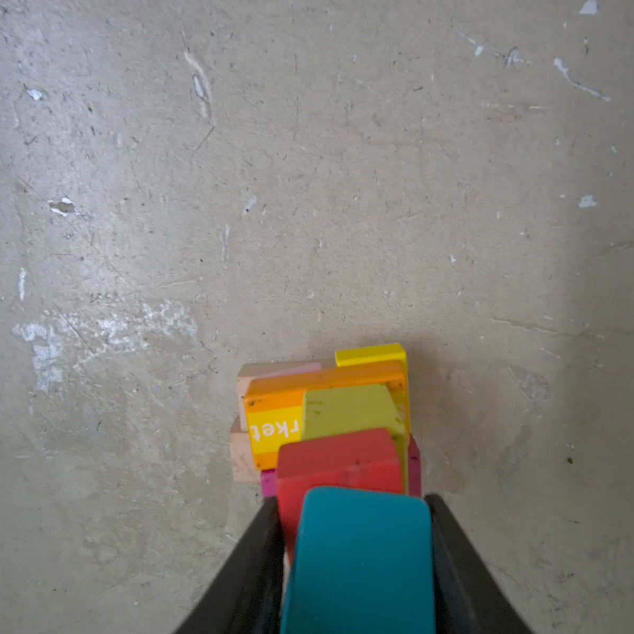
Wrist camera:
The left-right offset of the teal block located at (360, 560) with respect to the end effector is 0.3 centimeters to the right.
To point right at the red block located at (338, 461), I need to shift 0.2 centimeters to the left and 2.1 centimeters up.
